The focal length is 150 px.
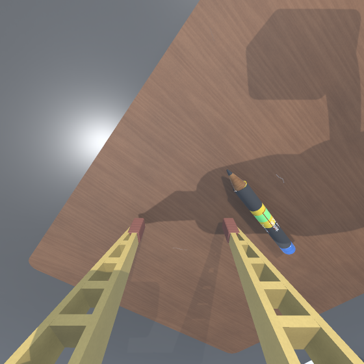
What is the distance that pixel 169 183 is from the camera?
0.112 metres

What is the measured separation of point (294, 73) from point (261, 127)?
0.031 meters

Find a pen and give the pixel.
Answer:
(260, 213)

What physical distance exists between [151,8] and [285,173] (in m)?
0.125

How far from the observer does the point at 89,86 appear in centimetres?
8.8

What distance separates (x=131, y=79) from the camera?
0.087m

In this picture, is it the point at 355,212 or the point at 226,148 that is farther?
the point at 355,212

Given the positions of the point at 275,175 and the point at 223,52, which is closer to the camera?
the point at 223,52

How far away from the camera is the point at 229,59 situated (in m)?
0.083

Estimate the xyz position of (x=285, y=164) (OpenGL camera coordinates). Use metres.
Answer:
(0.073, 0.013, -0.107)

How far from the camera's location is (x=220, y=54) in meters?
0.082

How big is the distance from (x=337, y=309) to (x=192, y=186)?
24.3 centimetres

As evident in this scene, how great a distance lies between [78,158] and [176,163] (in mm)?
68

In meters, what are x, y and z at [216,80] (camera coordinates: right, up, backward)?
(0.019, 0.058, -0.087)

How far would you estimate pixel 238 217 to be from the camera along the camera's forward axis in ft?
0.411

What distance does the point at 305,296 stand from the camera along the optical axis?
0.170 metres

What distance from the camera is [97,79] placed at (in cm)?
8.7
